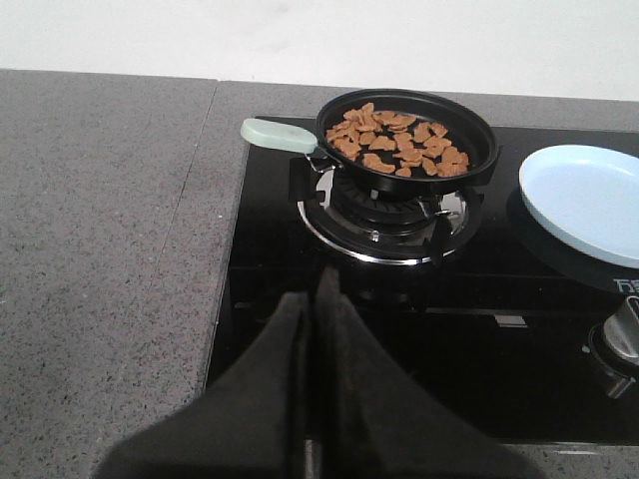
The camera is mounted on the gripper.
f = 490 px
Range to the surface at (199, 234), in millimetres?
460 mm
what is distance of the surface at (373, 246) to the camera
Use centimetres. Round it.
43 cm
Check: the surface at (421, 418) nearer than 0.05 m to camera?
no
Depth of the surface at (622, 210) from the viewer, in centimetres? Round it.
51 cm
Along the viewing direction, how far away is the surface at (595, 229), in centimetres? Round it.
49 cm
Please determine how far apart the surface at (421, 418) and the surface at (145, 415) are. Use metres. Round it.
0.31 m
